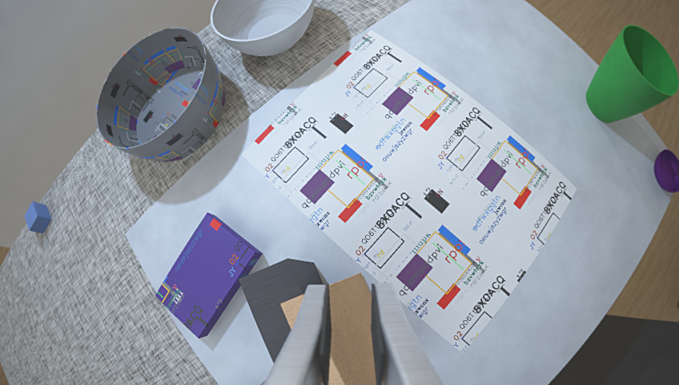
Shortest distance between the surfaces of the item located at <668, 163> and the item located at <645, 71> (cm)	7.1
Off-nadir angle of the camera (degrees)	15
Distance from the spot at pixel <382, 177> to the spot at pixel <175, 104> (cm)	26.4
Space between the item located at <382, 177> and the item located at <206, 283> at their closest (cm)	5.5
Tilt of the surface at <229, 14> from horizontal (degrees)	71
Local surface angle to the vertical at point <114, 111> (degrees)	5
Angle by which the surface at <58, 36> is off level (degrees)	90
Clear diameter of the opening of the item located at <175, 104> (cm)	14.7
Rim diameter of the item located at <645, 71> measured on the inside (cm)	8.3
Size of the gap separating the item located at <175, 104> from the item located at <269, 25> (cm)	1.7
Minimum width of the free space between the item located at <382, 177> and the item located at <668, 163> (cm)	14.1
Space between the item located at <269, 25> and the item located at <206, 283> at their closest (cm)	17.2
